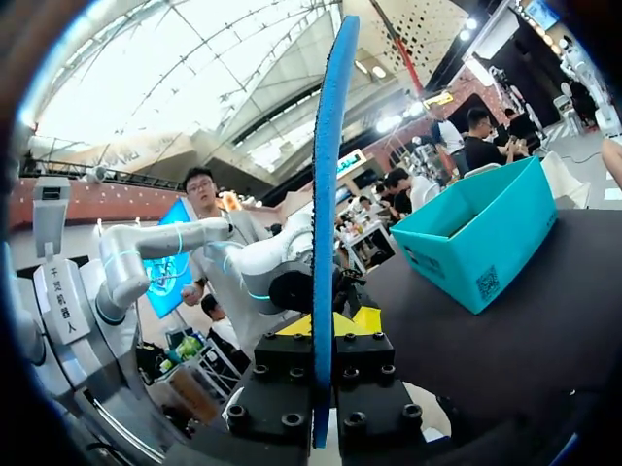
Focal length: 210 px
<question>Is pixel (390, 176) more than 10 ft from where the picture was taken?
(a) Yes
(b) No</question>
<answer>b</answer>
<question>Tell me if pixel (174, 183) is beyond 30 ft from the camera.
(a) Yes
(b) No</question>
<answer>b</answer>
<question>Checking: how far is pixel (469, 92) from my camera right now?
(a) 12 ft
(b) 23 ft
(c) 6 ft</question>
<answer>a</answer>
<question>What's the 3D distance pixel (469, 92) to pixel (280, 302)?
(a) 16 ft
(b) 23 ft</question>
<answer>b</answer>
<question>What is the direct line distance between pixel (174, 183) and pixel (265, 117)?
(a) 6 ft
(b) 11 ft</question>
<answer>b</answer>
<question>From this vantage point, how far off is pixel (354, 158)?
(a) 3 ft
(b) 11 ft
(c) 22 ft
(d) 5 ft</question>
<answer>c</answer>
